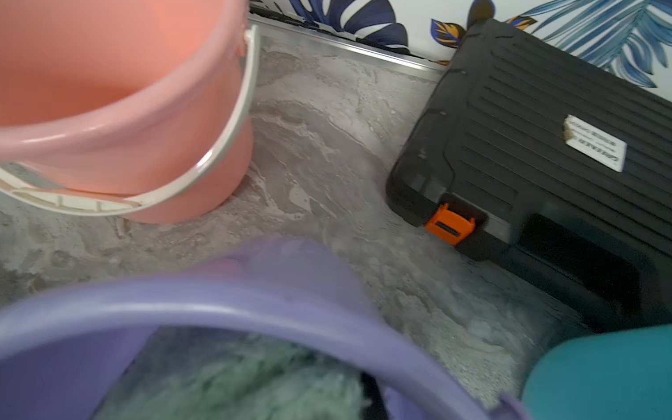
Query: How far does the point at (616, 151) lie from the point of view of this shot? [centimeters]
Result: Maybe 29.7 centimeters.
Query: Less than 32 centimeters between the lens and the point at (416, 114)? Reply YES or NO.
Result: NO
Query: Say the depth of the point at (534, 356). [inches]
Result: It's 11.5 inches away.
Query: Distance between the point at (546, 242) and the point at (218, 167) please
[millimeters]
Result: roughly 323 millimeters
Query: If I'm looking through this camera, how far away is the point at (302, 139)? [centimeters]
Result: Close to 38.0 centimeters.
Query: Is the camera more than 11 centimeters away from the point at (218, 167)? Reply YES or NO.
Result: YES
